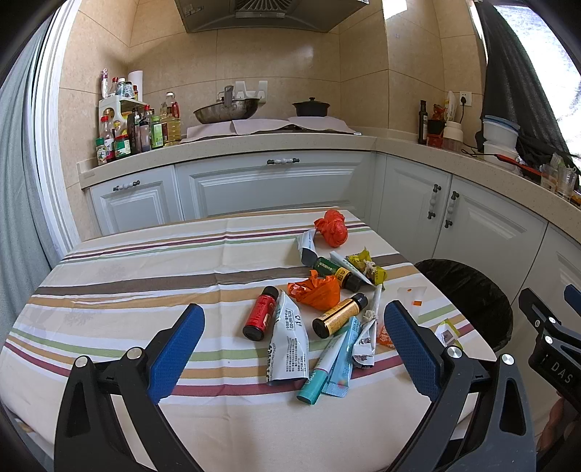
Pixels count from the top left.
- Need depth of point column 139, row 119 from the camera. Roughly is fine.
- Approx. 25 inches.
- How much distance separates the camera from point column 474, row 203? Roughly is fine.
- Approx. 19 inches.
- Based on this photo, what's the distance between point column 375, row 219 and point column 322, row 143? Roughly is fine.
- Approx. 17 inches.
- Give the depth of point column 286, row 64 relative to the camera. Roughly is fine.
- Approx. 40 inches.
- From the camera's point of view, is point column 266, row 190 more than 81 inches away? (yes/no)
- No.
